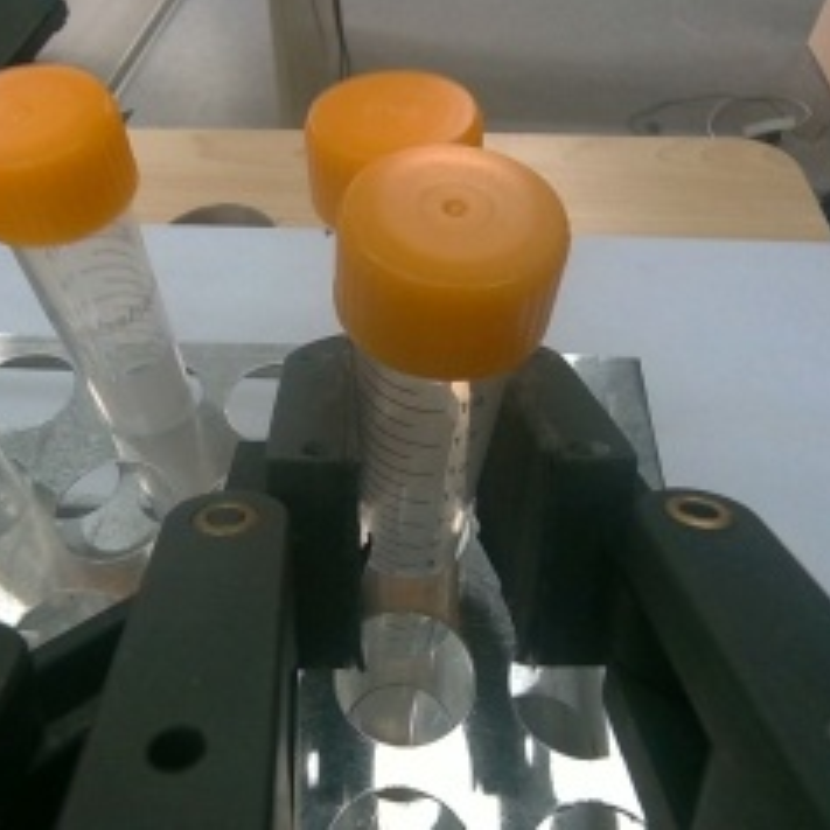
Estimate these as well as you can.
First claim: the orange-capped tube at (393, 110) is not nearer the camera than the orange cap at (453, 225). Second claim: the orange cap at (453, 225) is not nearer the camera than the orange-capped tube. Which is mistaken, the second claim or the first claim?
The second claim.
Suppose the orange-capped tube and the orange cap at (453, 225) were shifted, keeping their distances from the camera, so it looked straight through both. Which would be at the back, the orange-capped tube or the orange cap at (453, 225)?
The orange-capped tube.
